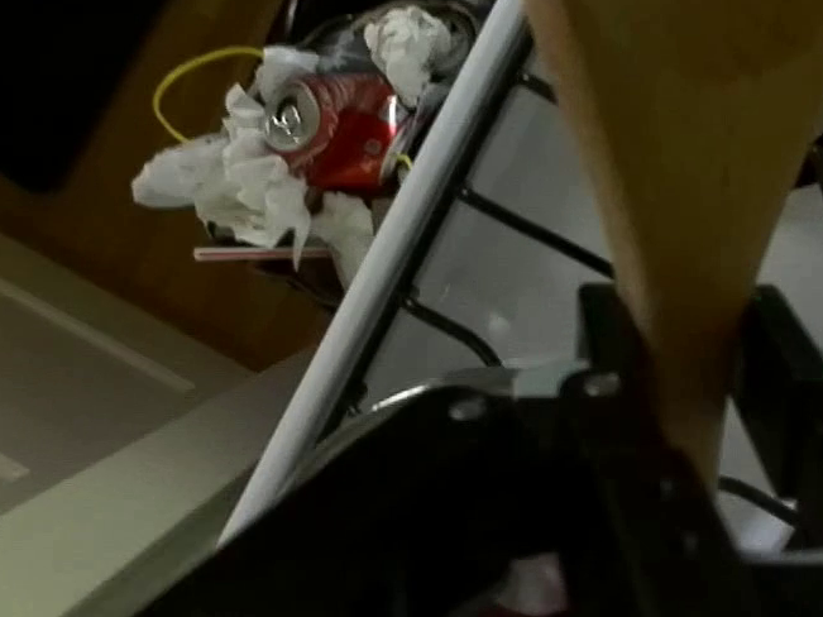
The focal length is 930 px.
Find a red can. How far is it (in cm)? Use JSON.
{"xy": [338, 115], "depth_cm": 71.1}
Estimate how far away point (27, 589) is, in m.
0.576
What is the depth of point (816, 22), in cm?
13.6
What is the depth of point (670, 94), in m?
0.134
